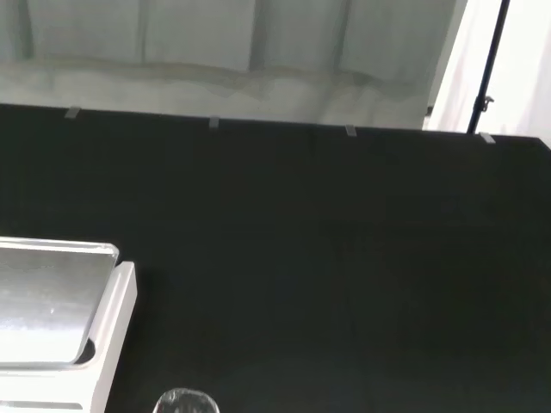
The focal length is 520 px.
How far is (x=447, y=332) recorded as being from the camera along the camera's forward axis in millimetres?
611

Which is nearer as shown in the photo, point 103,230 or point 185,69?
point 103,230

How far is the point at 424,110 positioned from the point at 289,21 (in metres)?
0.36

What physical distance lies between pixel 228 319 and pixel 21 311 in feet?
0.70

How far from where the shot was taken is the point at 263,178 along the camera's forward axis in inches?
33.38

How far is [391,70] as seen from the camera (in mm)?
1091

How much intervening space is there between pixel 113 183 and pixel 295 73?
18.22 inches

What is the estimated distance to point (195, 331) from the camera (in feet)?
1.89

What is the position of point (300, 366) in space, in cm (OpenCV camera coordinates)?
(2.4, 16.7, 55.2)

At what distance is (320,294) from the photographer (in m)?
0.64

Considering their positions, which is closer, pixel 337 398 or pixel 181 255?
pixel 337 398

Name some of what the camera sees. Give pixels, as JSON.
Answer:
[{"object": "beaker", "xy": [187, 401]}]

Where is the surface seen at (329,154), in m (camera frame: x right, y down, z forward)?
(0.091, -0.095, 0.936)

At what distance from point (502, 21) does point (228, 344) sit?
931mm

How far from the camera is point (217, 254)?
26.93 inches

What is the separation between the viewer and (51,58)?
1.01 m

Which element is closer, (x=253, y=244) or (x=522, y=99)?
(x=253, y=244)

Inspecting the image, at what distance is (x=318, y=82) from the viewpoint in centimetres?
108.8
